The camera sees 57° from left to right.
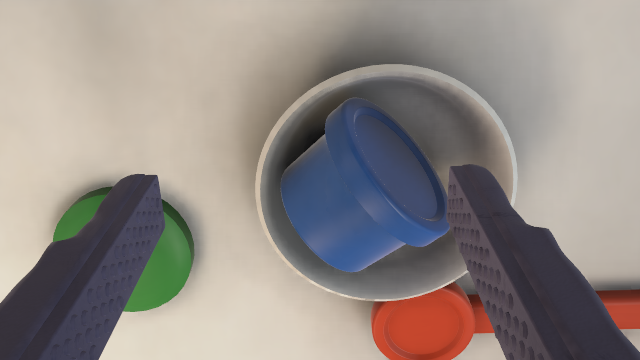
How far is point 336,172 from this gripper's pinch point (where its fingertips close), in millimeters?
28

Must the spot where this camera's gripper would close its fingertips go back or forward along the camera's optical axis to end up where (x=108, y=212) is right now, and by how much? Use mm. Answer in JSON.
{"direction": "back", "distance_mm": 25}

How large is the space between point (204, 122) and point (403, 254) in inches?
3.90

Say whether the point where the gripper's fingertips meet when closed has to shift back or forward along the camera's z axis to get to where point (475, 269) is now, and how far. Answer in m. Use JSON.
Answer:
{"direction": "back", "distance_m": 0.032}

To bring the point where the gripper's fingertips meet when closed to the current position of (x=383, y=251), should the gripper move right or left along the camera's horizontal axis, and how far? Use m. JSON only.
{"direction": "right", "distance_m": 0.027}

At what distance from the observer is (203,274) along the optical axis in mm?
271

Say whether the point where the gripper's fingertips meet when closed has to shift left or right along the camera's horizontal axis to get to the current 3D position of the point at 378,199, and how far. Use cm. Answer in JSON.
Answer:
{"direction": "right", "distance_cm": 2.3}

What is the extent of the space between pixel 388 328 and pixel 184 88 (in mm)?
132

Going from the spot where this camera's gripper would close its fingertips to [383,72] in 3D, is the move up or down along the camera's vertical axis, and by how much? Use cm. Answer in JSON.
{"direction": "up", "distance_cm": 4.1}

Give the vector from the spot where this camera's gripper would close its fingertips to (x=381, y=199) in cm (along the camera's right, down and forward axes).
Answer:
(2.4, 0.1, 1.5)

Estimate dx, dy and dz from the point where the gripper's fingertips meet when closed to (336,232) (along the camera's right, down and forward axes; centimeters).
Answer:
(1.0, 1.3, 3.0)

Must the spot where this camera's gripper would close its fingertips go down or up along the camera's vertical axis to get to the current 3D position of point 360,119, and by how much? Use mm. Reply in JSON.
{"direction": "up", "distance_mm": 26}

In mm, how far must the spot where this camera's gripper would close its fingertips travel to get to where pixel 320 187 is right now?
30

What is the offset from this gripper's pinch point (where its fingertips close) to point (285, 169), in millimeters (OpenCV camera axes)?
(-9, -9, 63)

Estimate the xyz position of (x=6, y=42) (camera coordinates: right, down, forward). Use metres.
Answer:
(-0.121, -0.053, 0.227)

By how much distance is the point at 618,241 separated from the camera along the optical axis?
0.869ft

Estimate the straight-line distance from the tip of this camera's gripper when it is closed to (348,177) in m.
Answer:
0.023

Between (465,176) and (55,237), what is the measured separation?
0.597 feet

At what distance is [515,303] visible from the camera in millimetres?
109

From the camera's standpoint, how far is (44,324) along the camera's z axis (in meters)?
0.104
